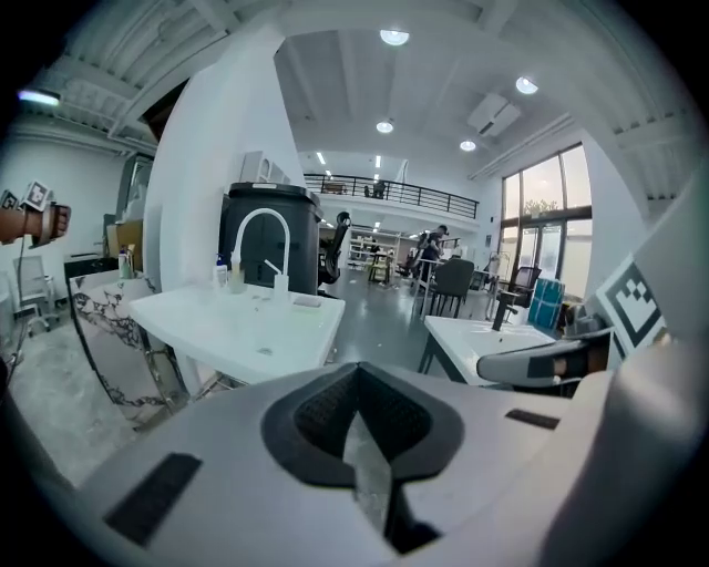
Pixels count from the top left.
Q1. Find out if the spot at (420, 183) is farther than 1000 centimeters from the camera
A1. no

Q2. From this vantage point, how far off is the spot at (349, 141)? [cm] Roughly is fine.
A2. 443 centimeters

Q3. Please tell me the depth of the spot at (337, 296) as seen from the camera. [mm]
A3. 2503 millimeters

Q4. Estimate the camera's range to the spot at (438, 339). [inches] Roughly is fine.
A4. 22 inches

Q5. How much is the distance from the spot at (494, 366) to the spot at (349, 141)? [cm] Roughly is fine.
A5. 631 centimeters

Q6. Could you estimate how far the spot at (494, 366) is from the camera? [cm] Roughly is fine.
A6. 11 centimeters

